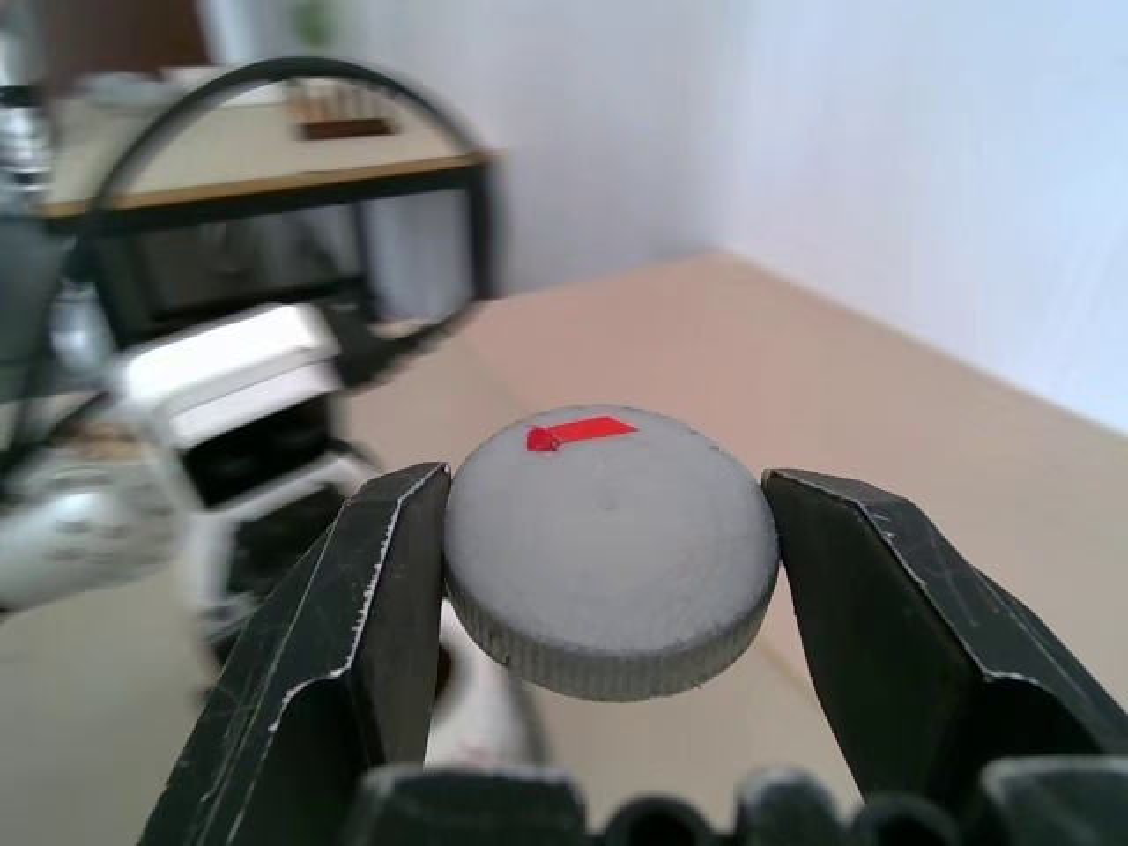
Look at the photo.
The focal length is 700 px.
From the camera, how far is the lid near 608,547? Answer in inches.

About 3.6in

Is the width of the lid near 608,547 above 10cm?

No

